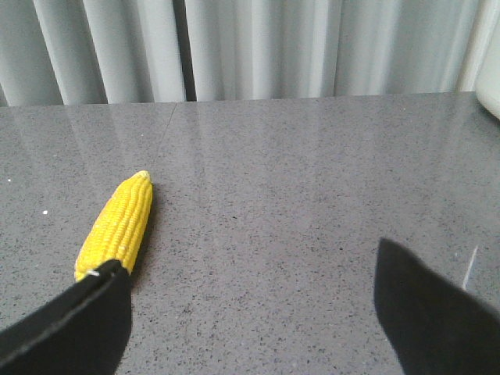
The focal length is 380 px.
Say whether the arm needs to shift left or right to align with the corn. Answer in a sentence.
The corn is positioned to the gripper's left.
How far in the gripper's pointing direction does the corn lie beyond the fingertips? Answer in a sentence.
Along the tool axis, the corn sits beyond the tool tip by 23.6 cm.
